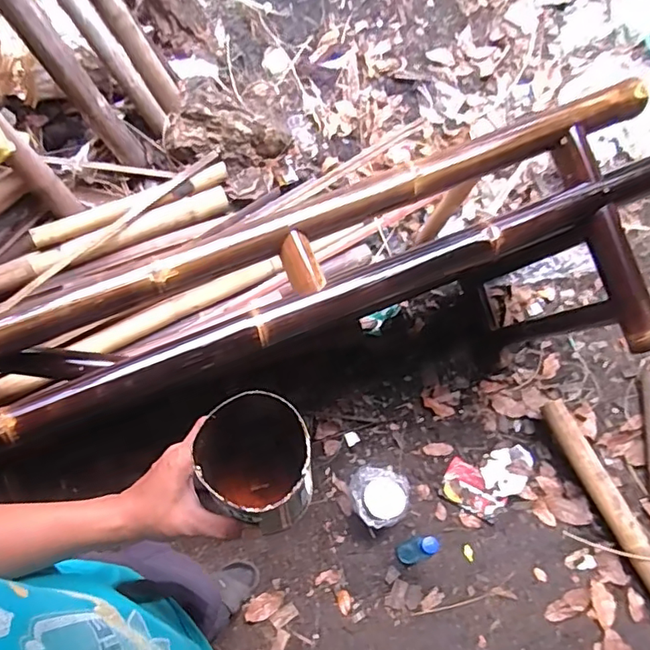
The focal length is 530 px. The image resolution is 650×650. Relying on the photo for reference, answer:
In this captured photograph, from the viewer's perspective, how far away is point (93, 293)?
3.057 ft

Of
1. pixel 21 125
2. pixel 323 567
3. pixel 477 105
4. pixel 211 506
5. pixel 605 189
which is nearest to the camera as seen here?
pixel 211 506

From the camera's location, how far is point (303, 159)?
1.919 metres

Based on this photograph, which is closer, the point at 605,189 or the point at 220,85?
the point at 605,189

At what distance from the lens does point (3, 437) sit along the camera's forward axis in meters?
0.838

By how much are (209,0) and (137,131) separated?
0.557 m

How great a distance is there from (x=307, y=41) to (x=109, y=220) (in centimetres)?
94.7

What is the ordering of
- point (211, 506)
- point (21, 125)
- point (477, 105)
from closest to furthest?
point (211, 506), point (21, 125), point (477, 105)

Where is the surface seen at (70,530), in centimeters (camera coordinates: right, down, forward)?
(-22.9, 18.4, 42.8)

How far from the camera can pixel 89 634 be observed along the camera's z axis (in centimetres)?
30.8

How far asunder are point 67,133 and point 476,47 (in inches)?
57.23

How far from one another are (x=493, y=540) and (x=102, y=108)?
160.2 cm

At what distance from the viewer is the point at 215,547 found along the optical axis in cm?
138.6

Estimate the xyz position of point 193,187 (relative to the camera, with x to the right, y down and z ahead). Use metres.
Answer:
(-0.420, -0.407, 1.695)

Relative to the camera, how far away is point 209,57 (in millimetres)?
1832

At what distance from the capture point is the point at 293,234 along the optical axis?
103.8 cm

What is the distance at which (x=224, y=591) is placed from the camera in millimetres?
1259

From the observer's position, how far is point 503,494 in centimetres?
154.5

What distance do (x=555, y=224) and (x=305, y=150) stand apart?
39.02 inches

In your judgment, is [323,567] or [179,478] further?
[323,567]

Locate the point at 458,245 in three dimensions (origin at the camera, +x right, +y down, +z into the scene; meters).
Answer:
(0.246, -0.140, 1.123)

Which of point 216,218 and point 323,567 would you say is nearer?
point 323,567

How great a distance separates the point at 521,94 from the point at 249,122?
3.303ft
